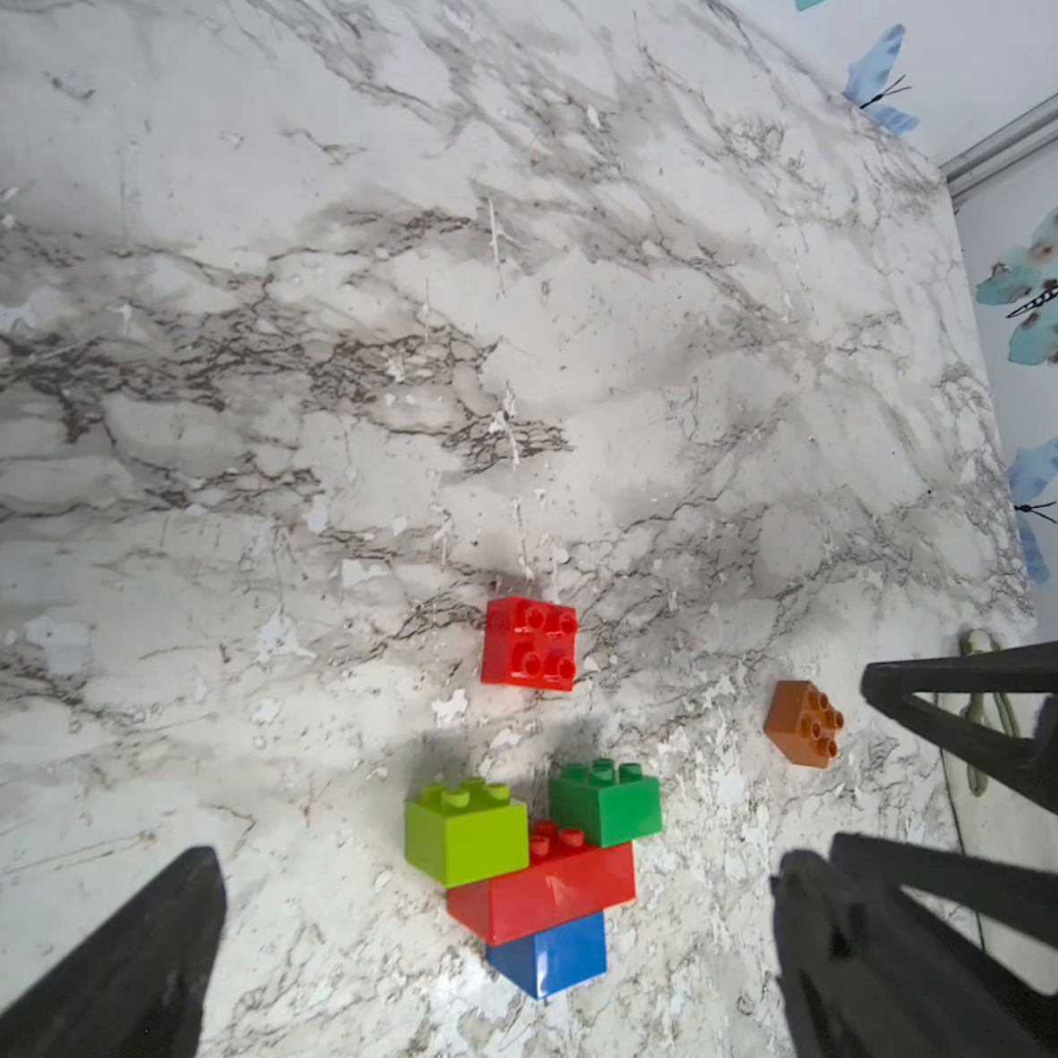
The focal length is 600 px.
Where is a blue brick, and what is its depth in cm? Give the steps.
Location: (554, 959)
Opposite edges: (505, 976), (605, 944)
Apparent span = sqrt((605 - 505)^2 + (976 - 944)^2) = 105 px
True span ≈ 3.6 cm
Depth = focal length * true span / apparent span = 600 * 3.6 / 105 = 20.6 cm
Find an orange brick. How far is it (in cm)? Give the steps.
Location: (804, 725)
Opposite edges: (795, 762), (814, 685)
Apparent span = sqrt((814 - 795)^2 + (762 - 685)^2) = 79 px
True span ≈ 4.0 cm
Depth = focal length * true span / apparent span = 600 * 4.0 / 79 = 30.4 cm
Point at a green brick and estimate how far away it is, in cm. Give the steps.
Location: (465, 828)
Opposite edges: (405, 840), (528, 825)
Apparent span = sqrt((528 - 405)^2 + (840 - 825)^2) = 124 px
True span ≈ 4.2 cm
Depth = focal length * true span / apparent span = 600 * 4.2 / 124 = 20.3 cm
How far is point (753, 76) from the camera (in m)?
0.443
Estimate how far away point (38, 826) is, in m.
0.160
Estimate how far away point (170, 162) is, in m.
0.207
